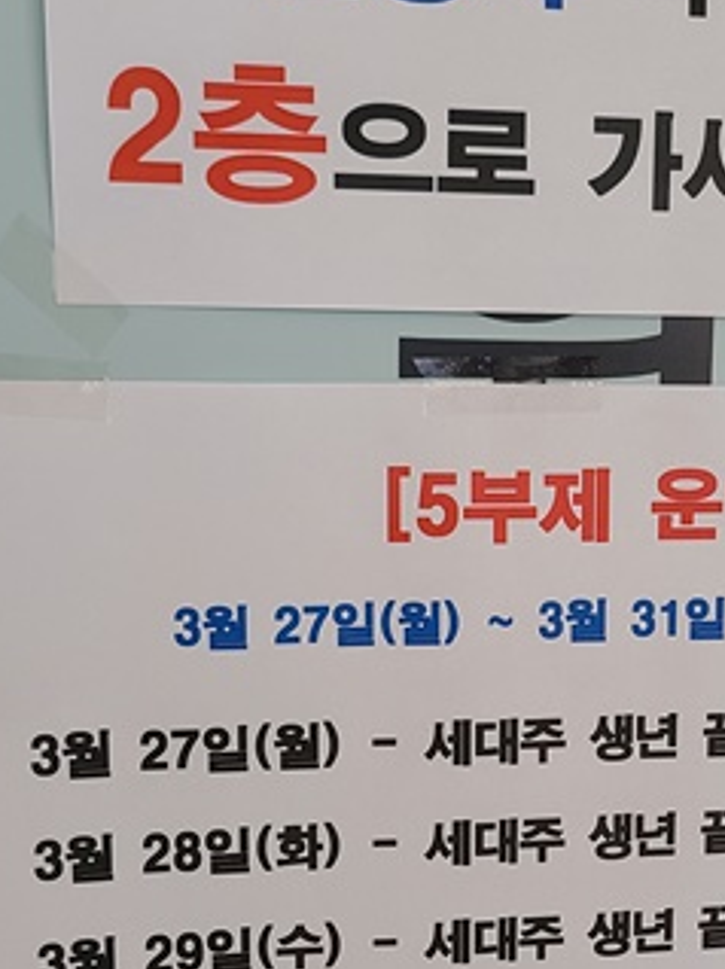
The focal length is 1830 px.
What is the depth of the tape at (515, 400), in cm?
58.4
